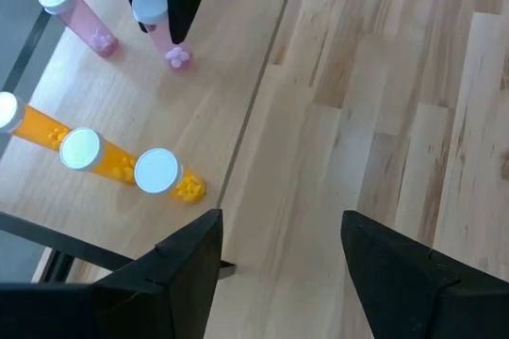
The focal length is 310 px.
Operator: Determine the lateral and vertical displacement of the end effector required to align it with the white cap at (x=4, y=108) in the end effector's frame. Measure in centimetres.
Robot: left by 17.7 cm and up by 2.7 cm
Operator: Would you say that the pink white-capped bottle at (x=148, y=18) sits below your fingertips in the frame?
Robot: no
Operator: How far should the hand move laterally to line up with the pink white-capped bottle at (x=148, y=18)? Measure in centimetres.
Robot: left by 8.6 cm
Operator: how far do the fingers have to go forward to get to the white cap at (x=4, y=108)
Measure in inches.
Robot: about 4.0 in
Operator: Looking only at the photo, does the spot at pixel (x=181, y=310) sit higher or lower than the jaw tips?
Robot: lower
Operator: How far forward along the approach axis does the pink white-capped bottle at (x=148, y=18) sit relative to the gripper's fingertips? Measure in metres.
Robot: about 0.130 m
